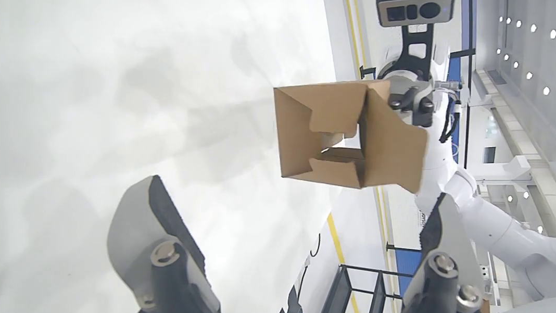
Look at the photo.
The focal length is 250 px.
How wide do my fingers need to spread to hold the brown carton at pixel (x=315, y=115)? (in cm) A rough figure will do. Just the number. 8
